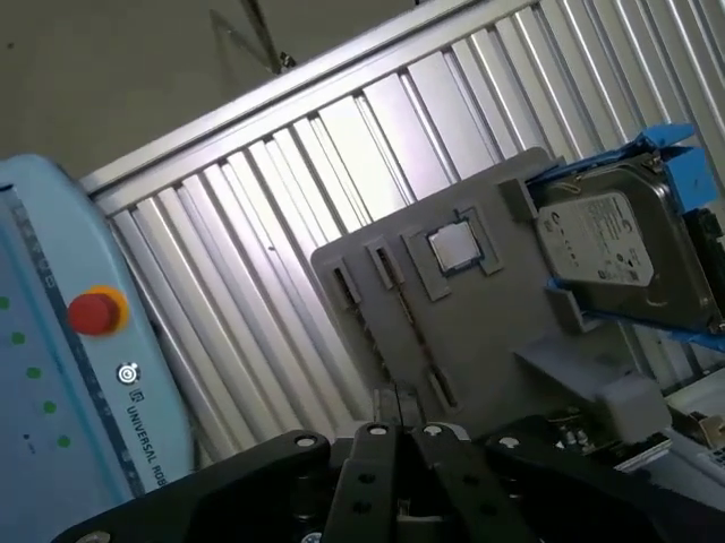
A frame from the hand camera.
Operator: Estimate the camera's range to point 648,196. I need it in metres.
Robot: 0.222 m.
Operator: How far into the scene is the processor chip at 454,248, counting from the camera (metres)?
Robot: 0.344 m.
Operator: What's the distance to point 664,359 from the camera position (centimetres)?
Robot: 38.0 cm.
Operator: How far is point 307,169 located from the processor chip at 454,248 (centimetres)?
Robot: 13.1 cm.
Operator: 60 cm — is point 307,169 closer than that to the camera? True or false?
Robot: True.
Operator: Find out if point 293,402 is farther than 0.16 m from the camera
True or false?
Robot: True.
